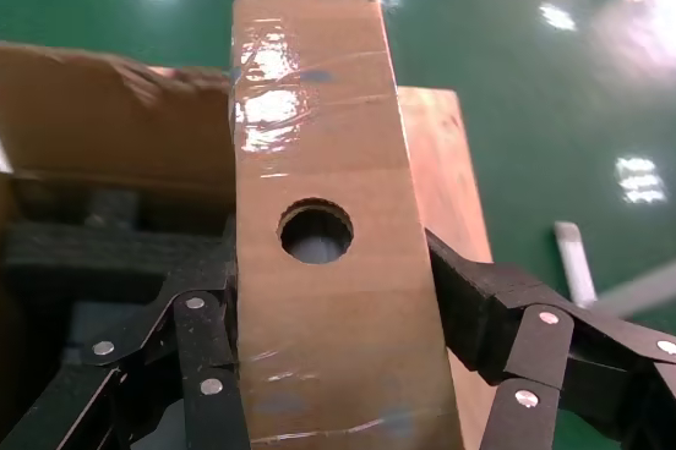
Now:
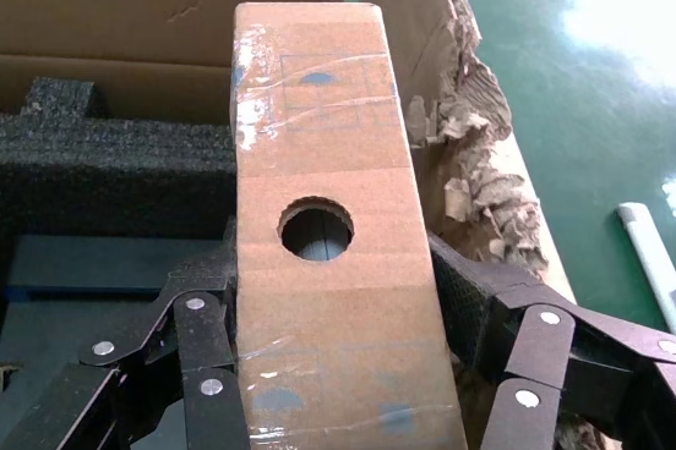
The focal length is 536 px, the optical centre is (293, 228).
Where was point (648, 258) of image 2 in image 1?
[572, 274]
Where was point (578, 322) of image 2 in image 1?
on the gripper
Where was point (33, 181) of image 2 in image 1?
[94, 276]
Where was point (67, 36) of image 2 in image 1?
[121, 164]
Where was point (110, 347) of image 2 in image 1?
on the gripper
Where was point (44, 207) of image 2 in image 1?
[97, 287]
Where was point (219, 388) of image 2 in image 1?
on the gripper
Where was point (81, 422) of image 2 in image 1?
on the gripper
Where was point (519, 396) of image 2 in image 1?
on the gripper
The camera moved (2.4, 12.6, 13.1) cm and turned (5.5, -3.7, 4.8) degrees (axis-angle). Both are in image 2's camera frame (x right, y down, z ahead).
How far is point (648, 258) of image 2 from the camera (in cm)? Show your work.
Same point in image 1: (572, 274)
Lens distortion: small
With the camera's turn undone = (572, 274) rotated by (-5.5, 3.7, -4.8) degrees = (626, 303)
Shift in y = 303 − 258 = 45 px
Pixels from centre = 303 − 228 = 75 px
Depth = (focal length × move down − pixels from centre × move ahead) / shift = (536 × 12.6 − 75 × 13.1) / 45 = (6753.6 − 982.5) / 45 = 5771.1 / 45 = 128.2 cm
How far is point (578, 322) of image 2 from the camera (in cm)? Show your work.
Same point in image 1: it moves with the camera, so can't triangulate
Depth by eye ≈ 10.8 cm
